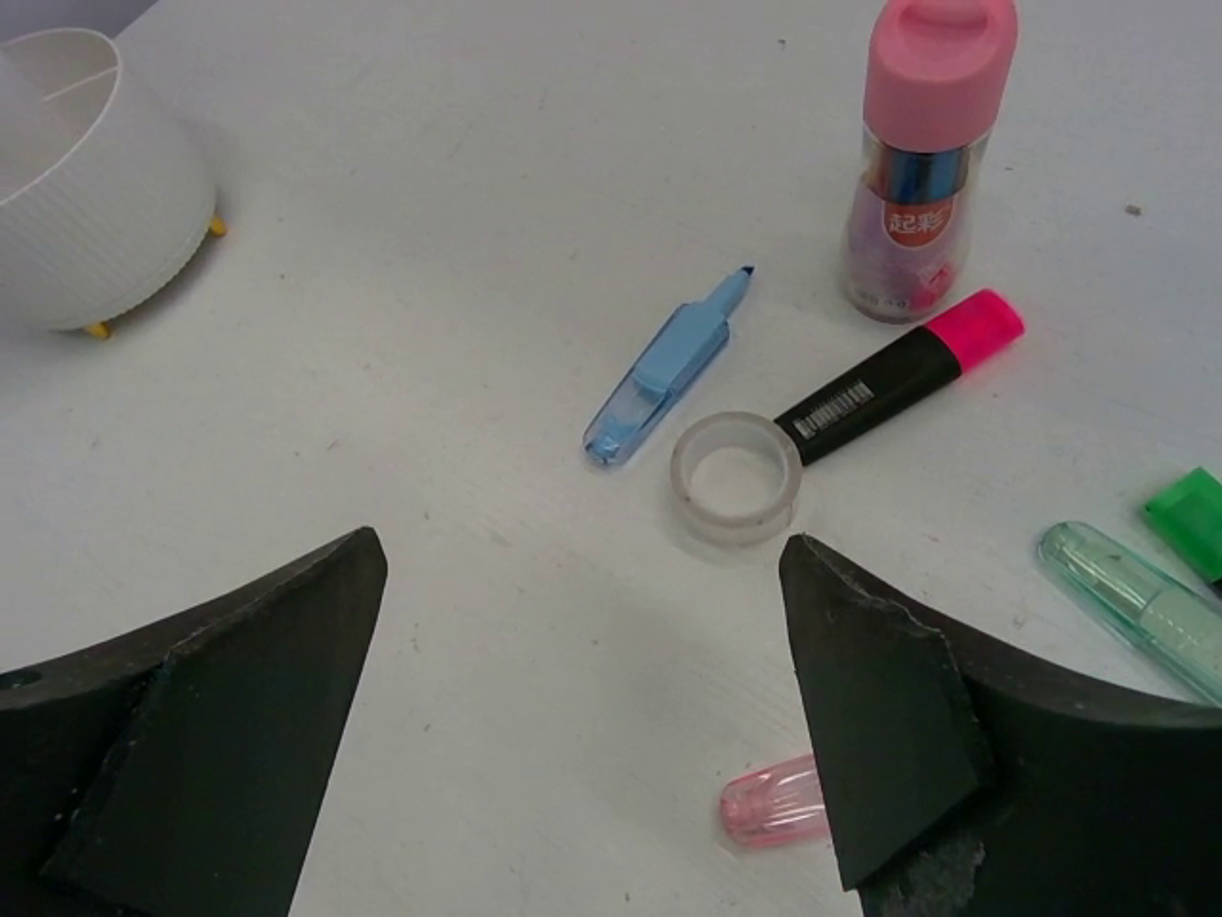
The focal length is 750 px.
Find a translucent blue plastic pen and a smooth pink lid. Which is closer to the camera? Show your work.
Translucent blue plastic pen: pixel (694, 335), depth ≈ 32.5 cm
Smooth pink lid: pixel (940, 52), depth ≈ 21.7 cm
Depths: 21.7 < 32.5
Closer: smooth pink lid
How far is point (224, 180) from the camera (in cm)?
47.2
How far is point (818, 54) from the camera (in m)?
0.407
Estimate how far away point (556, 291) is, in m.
0.370
